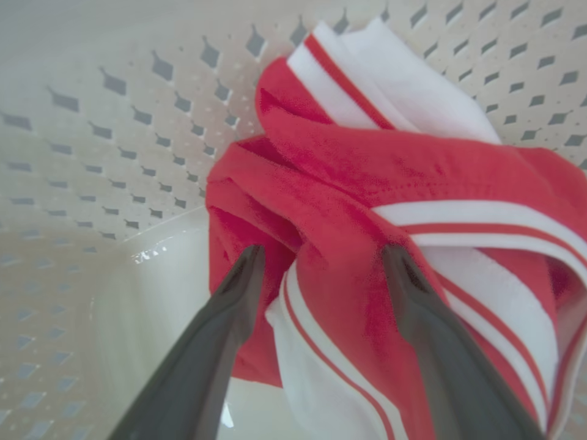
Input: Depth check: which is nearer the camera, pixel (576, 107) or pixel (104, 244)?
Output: I'd say pixel (576, 107).
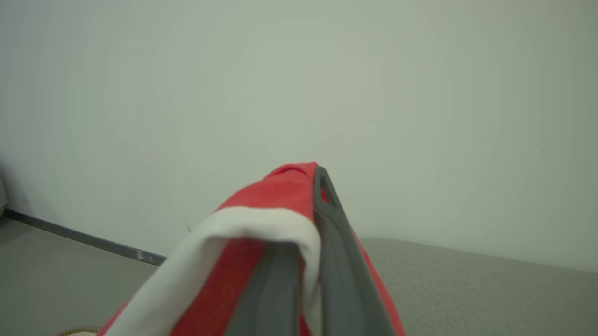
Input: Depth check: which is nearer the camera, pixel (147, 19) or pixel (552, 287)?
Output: I'd say pixel (552, 287).
